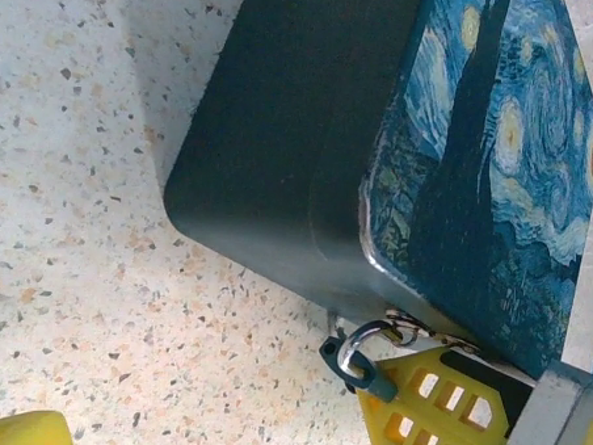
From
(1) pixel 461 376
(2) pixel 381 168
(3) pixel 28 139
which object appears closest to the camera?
(2) pixel 381 168

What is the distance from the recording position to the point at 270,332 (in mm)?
189

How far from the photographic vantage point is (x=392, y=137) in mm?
107

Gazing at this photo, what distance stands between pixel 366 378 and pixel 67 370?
3.73 inches

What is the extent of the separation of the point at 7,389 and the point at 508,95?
0.516ft

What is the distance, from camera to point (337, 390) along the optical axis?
22.2 cm

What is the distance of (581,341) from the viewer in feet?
1.824

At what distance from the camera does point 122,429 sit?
146 mm

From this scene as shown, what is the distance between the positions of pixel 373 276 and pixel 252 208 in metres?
0.033

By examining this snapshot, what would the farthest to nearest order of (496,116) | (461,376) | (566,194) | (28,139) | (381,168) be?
(566,194) > (461,376) > (496,116) > (28,139) > (381,168)

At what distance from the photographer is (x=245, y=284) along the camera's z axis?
179 mm

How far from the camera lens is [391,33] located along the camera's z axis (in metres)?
0.116

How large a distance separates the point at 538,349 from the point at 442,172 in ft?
0.357

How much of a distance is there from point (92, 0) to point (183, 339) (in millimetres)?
98

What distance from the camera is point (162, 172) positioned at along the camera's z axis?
0.153 meters

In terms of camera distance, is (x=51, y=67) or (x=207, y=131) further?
(x=207, y=131)

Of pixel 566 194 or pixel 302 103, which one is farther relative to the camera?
pixel 566 194

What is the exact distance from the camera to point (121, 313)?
0.145 metres

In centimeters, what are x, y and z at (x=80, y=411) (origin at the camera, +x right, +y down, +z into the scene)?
(-5.8, 5.1, 13.7)

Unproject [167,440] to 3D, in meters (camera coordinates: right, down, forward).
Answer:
(-0.040, 0.068, 0.158)

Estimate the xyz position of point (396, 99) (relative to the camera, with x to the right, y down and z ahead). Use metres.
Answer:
(0.021, -0.026, 0.108)

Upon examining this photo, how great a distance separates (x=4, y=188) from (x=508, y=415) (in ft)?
0.520

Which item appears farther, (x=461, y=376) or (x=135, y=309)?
(x=461, y=376)
